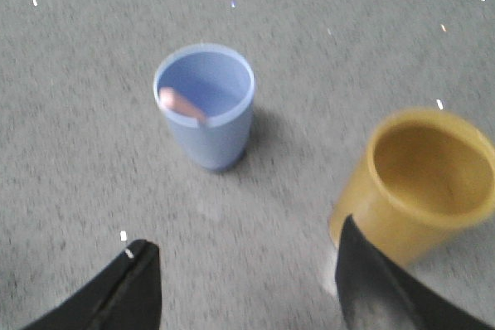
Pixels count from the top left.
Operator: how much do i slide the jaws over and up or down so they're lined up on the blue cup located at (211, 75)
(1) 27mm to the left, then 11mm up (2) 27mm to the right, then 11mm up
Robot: 1
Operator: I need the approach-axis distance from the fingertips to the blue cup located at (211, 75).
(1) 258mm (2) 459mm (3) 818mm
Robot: 1
